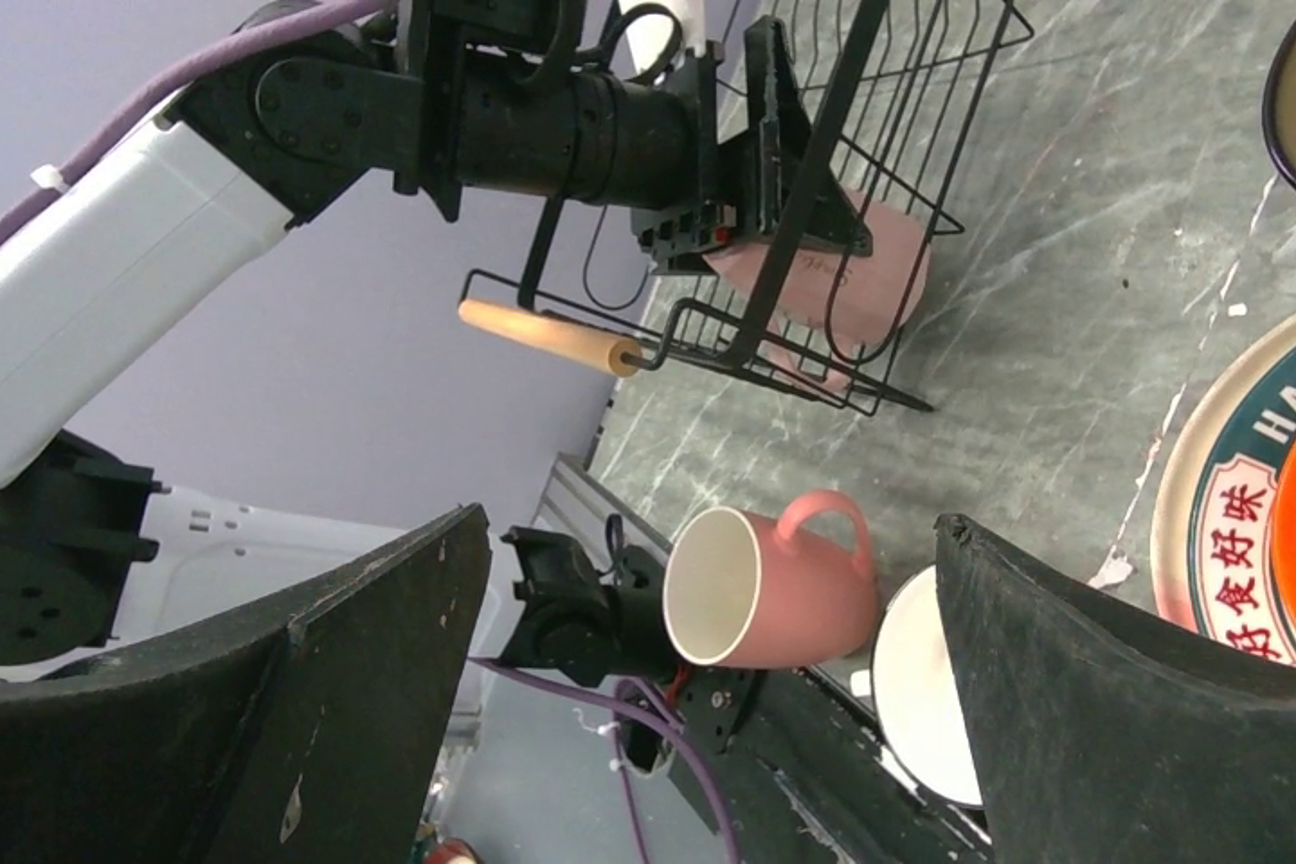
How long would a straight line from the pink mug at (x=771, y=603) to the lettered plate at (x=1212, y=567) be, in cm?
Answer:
approx. 18.9 cm
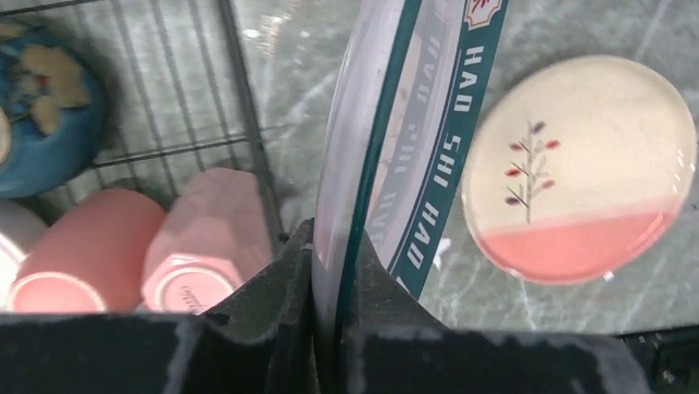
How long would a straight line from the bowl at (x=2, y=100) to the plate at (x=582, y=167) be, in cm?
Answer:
approx. 42.8 cm
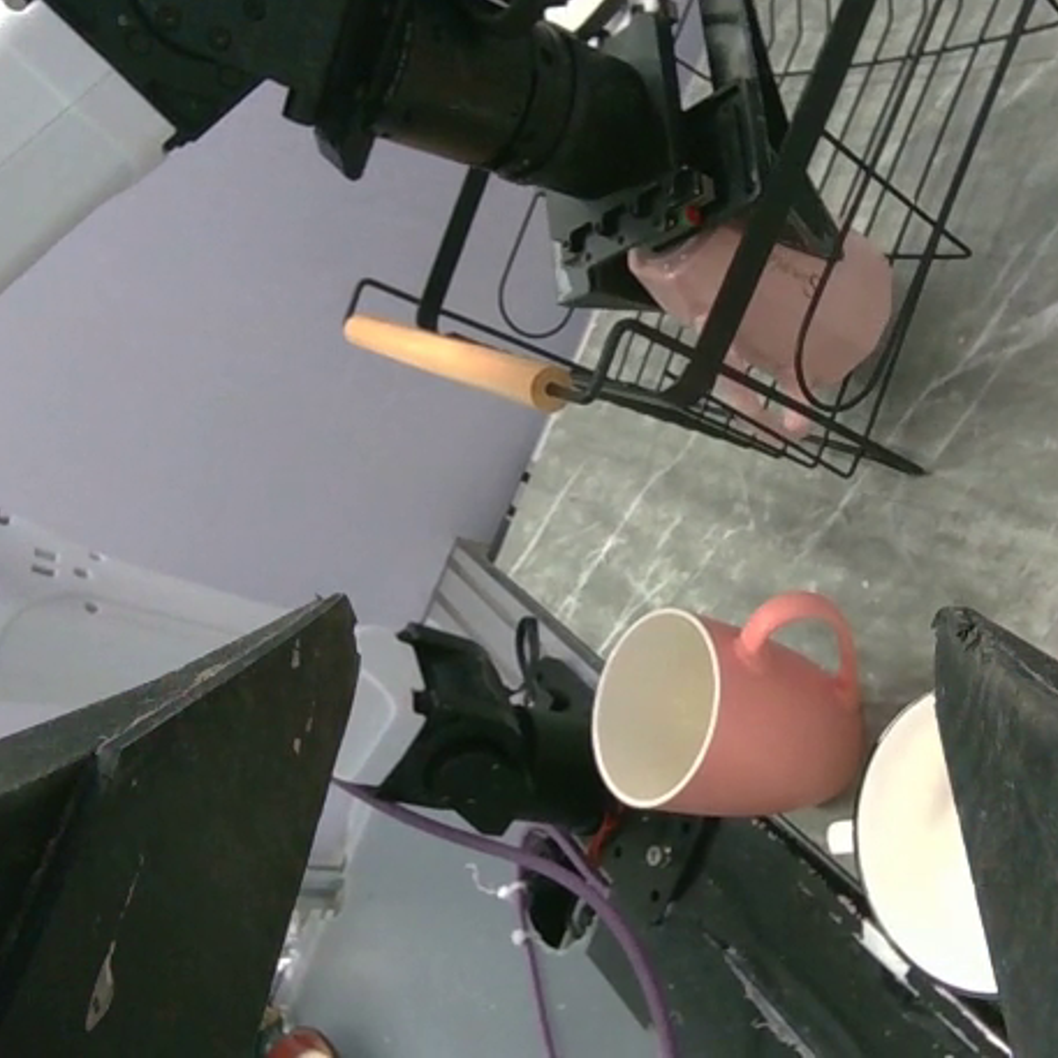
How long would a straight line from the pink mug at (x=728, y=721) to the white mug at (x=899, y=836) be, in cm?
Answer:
approx. 7.8 cm
